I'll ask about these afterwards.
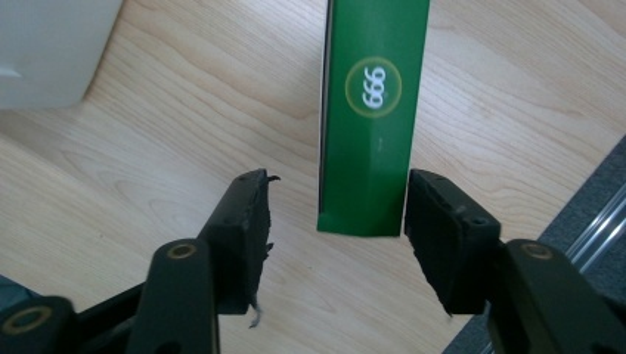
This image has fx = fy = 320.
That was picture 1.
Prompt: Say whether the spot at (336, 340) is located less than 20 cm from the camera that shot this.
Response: Nope.

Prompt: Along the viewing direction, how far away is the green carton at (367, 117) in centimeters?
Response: ~8.9 cm.

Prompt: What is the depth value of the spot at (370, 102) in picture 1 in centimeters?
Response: ~8.8 cm.

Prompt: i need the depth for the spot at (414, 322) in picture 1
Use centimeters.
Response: ~26.9 cm.

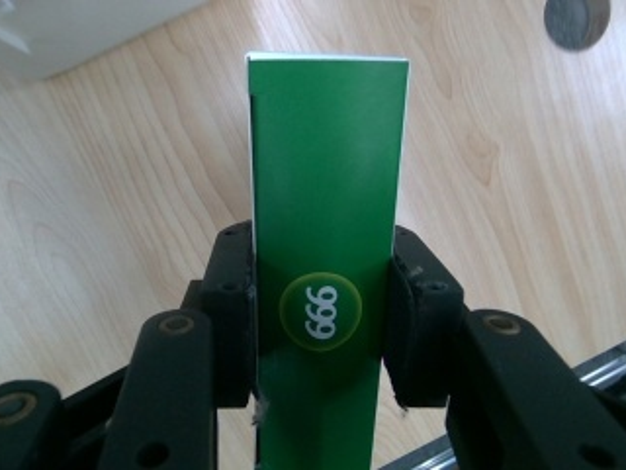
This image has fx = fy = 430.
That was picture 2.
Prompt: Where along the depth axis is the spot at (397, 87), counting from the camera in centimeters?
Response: ~7.9 cm.

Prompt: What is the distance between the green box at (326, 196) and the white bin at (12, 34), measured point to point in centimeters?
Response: ~16.3 cm.

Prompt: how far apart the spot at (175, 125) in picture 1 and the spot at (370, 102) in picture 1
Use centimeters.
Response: ~19.1 cm.

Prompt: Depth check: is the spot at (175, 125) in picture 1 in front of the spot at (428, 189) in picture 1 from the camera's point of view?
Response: Nope.

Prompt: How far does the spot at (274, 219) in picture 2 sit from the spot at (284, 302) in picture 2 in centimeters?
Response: ~1.8 cm.

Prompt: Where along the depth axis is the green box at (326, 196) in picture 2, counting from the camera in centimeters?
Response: ~8.4 cm.

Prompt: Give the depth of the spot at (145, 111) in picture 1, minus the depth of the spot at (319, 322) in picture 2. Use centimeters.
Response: 14.4 cm.

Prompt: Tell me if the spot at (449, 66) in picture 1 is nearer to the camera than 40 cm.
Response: Yep.

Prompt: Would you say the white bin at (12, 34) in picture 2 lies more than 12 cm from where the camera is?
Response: Yep.

